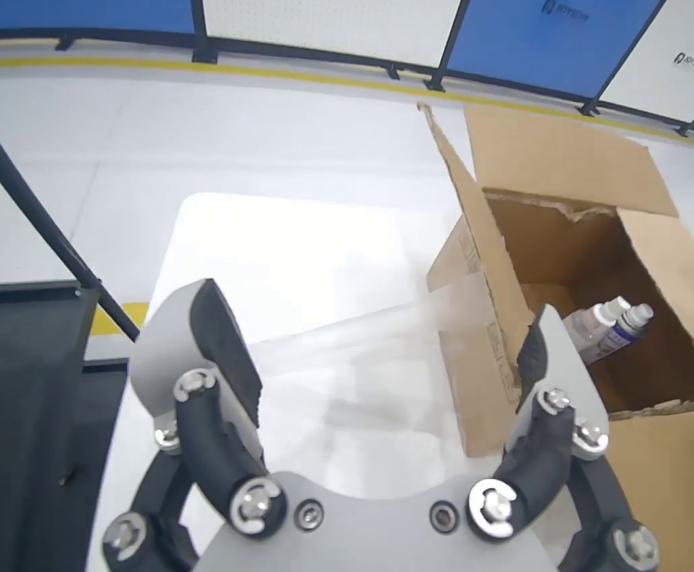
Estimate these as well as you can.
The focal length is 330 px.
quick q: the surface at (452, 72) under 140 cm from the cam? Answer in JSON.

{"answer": false}

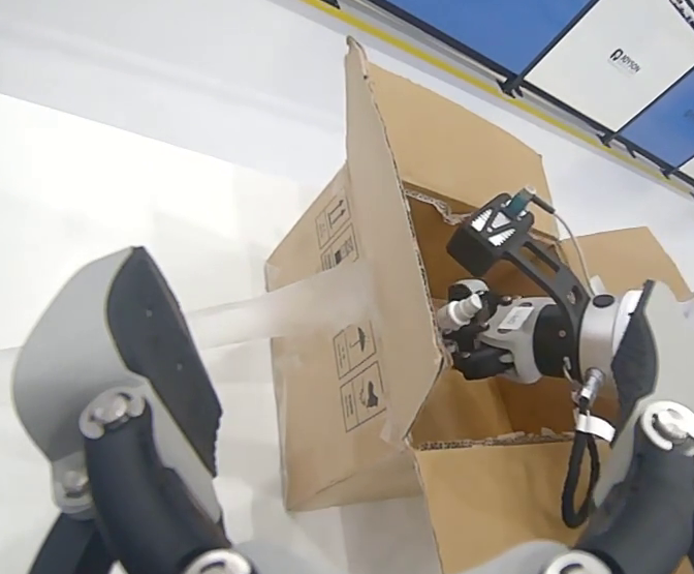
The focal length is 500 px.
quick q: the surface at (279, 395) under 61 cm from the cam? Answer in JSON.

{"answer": true}

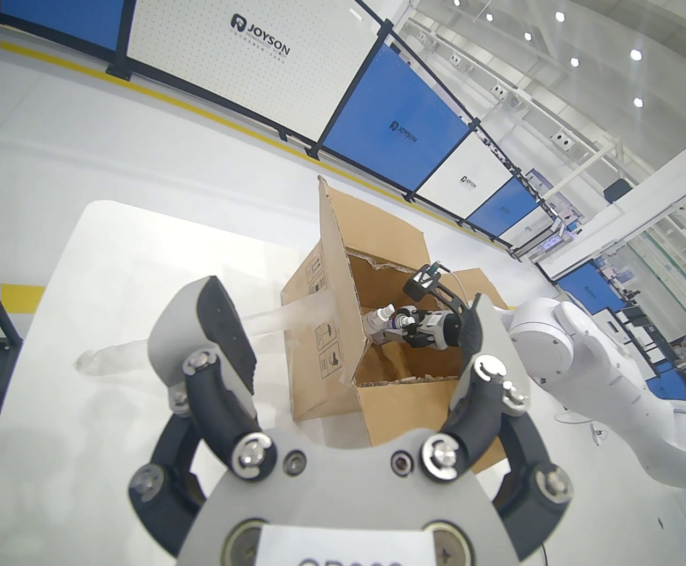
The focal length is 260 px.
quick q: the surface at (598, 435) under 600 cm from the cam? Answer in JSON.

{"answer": true}

